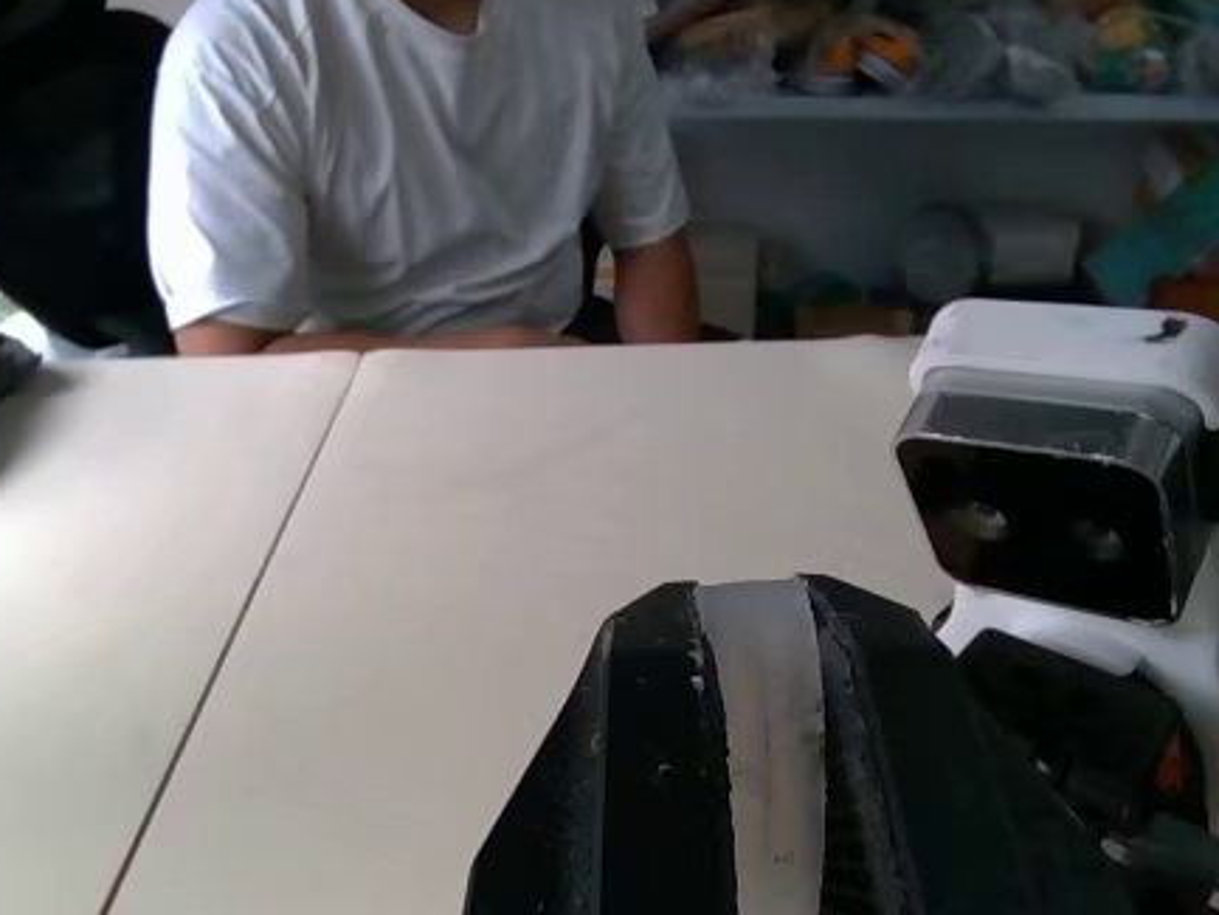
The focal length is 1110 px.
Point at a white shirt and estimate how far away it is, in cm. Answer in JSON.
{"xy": [370, 167], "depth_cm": 95.1}
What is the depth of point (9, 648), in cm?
47.8
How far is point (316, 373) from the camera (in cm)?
70.7
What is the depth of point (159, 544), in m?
0.54
